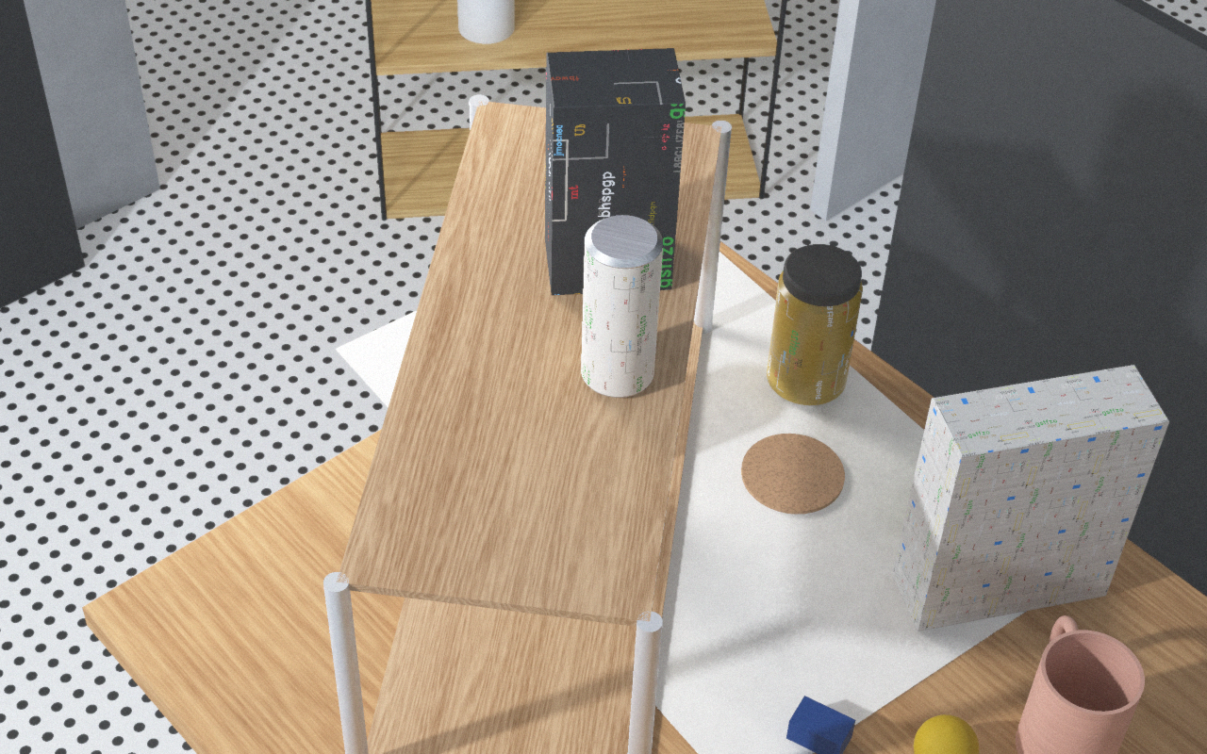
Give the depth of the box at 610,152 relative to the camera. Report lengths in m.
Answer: 1.31 m
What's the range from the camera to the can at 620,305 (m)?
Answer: 1.27 m
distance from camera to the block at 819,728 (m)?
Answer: 1.40 m
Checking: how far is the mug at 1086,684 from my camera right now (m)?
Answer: 1.41 m
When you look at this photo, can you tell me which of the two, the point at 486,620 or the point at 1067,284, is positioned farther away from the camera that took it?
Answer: the point at 1067,284
